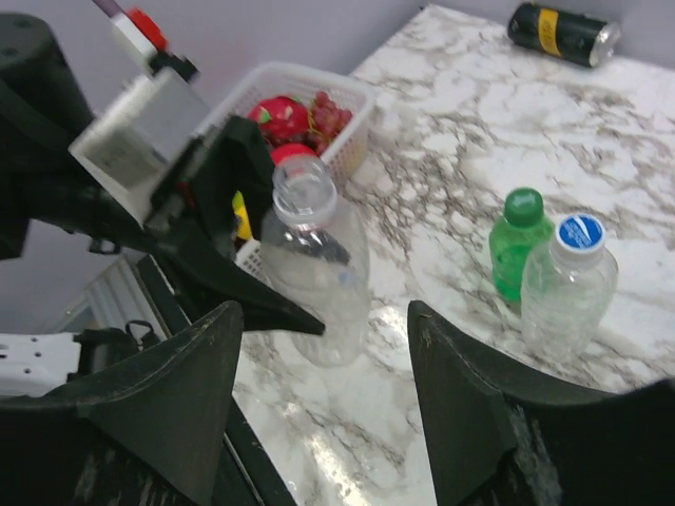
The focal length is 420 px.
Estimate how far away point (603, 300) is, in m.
0.296
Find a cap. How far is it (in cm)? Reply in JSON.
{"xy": [523, 206], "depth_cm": 33.8}
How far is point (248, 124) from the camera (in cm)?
24.2
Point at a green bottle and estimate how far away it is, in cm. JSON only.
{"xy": [523, 227], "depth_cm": 34.9}
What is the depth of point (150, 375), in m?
0.082
